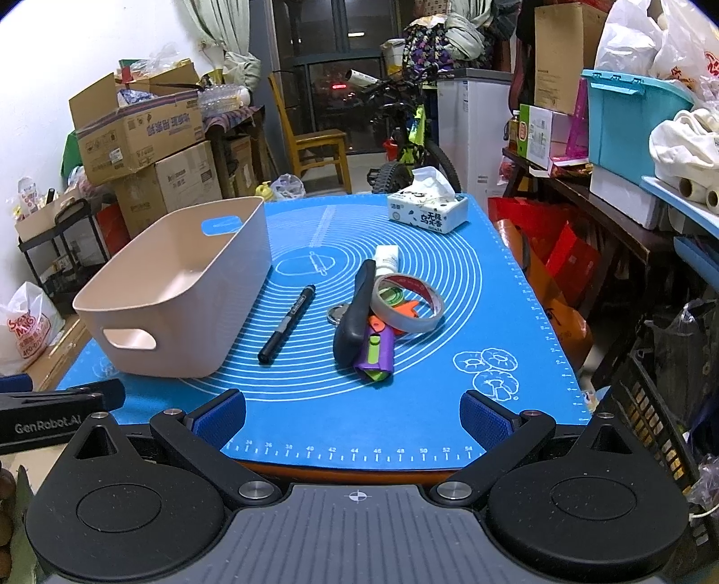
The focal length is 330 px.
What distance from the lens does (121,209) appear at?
998 millimetres

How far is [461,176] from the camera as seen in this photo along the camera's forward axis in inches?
62.50

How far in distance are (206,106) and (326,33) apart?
2150 mm

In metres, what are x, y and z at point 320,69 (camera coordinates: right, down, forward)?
(-0.361, -2.355, 2.565)

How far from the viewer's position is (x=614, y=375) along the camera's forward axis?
0.730 meters

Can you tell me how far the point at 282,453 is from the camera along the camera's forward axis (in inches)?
10.71

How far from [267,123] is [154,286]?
2.005 metres

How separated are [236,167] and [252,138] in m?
0.362

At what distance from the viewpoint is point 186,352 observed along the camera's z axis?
31.5cm

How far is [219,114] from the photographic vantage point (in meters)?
1.206

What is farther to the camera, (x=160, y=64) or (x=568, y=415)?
(x=160, y=64)

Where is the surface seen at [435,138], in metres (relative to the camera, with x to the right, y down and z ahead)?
(0.479, -1.110, 1.852)

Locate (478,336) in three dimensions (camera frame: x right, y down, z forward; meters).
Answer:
(0.137, 0.024, 0.367)

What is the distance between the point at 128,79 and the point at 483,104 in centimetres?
180.1

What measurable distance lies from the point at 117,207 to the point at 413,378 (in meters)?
1.298

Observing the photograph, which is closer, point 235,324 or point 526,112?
point 235,324

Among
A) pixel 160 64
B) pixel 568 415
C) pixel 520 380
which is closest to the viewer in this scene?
pixel 568 415

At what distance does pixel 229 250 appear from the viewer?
356mm

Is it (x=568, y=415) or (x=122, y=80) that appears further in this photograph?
(x=122, y=80)

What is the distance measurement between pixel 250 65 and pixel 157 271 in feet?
5.780

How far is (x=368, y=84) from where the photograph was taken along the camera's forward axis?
1306 millimetres

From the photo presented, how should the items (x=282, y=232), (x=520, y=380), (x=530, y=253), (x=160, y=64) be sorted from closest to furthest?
(x=520, y=380) → (x=282, y=232) → (x=530, y=253) → (x=160, y=64)

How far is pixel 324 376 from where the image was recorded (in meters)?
0.342
